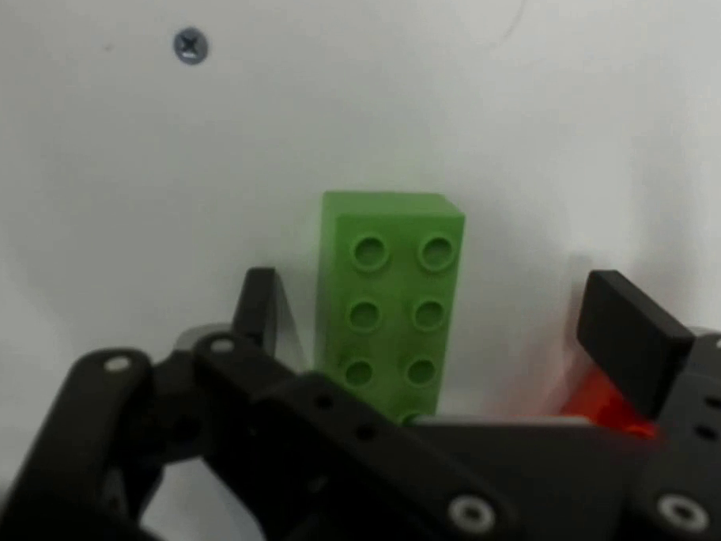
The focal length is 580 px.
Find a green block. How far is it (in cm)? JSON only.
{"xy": [394, 304], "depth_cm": 14.7}
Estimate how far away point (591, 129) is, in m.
0.156
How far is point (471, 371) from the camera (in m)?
0.180
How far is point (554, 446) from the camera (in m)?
0.090
